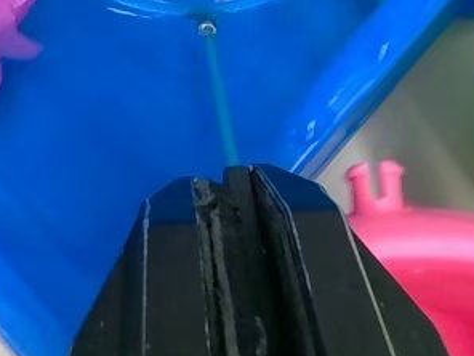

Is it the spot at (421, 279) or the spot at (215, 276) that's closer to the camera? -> spot at (215, 276)
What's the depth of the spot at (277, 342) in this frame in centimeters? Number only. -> 7
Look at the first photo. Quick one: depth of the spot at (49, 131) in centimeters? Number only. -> 19
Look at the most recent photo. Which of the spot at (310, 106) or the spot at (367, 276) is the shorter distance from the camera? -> spot at (367, 276)
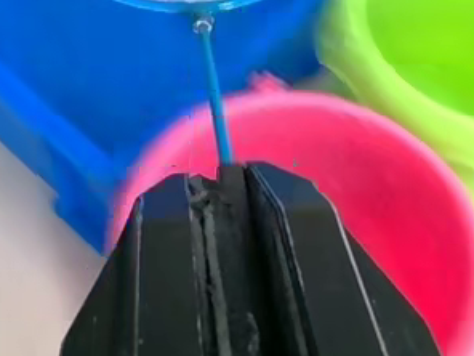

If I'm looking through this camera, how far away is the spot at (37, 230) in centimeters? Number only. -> 27
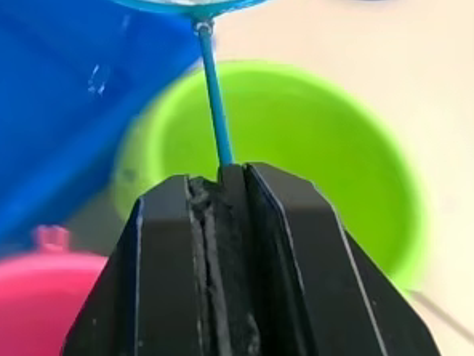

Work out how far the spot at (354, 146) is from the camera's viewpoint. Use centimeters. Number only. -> 28
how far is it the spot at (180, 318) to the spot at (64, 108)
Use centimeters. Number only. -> 27
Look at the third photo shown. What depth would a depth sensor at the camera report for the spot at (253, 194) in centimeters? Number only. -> 8
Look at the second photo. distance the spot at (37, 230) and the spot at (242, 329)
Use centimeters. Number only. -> 22
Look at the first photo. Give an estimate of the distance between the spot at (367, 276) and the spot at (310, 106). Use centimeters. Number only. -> 6
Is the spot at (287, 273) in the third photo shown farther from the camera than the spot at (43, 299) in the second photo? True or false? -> false
